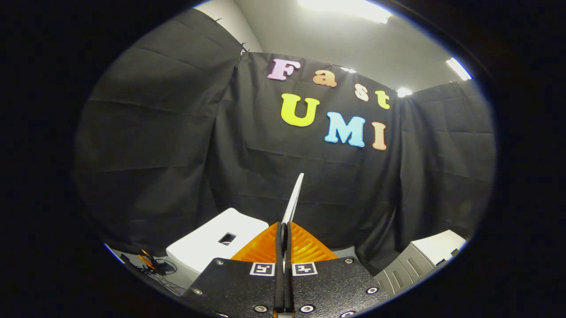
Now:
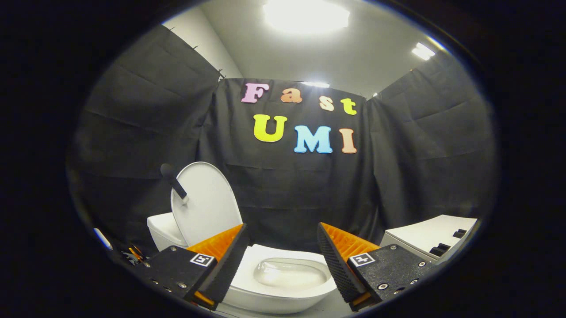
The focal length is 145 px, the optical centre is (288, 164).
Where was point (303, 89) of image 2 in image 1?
[337, 73]
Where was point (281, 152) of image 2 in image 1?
[311, 139]
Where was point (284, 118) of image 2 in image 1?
[317, 101]
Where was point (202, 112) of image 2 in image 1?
[221, 86]
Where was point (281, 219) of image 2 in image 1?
[301, 213]
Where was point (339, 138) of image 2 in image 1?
[371, 132]
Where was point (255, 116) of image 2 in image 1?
[284, 95]
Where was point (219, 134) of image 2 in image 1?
[241, 113]
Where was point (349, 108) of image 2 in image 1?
[383, 102]
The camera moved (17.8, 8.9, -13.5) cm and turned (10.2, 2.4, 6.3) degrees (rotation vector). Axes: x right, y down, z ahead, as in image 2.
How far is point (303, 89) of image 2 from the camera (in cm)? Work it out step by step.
In image 1: (337, 73)
Lens distortion: too large to triangulate
Depth by eye ≈ 148.9 cm
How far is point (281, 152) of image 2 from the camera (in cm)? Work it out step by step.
In image 1: (311, 139)
Lens distortion: small
Without the rotation = (311, 139) rotated by (-10.2, -2.4, -6.3) degrees = (303, 163)
Parallax in x = 303 − 281 = 22 px
Pixels from centre = 303 − 288 = 15 px
Depth = (focal length × move right − pixels from centre × move ahead) / parallax = (145 × 17.8 − 15 × (-13.5)) / 22 = (2581 − (-202.5)) / 22 = 2783.5 / 22 = 126.5 cm
